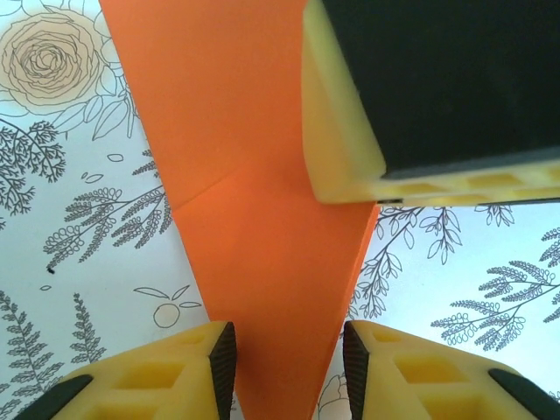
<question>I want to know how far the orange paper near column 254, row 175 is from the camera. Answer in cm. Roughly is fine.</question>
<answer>12 centimeters</answer>
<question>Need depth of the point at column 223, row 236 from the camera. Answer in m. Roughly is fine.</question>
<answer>0.12 meters</answer>
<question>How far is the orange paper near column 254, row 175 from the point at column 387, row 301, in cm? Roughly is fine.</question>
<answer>6 centimeters</answer>
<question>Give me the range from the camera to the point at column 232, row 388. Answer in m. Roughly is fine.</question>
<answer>0.09 meters</answer>
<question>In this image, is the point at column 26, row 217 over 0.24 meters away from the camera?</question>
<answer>no</answer>
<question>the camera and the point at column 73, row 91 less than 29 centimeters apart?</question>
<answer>yes</answer>
